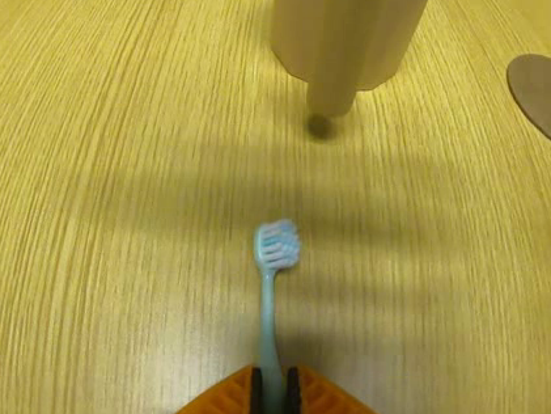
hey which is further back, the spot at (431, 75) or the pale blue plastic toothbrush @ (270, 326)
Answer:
The spot at (431, 75)
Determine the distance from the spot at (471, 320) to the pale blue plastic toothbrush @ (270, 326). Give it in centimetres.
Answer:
8.3 cm
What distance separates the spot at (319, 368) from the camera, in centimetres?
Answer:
14.3 cm
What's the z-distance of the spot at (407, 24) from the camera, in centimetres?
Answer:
17.4 cm
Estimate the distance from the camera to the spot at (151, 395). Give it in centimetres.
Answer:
13.4 cm
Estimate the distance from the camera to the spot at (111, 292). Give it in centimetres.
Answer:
15.0 cm
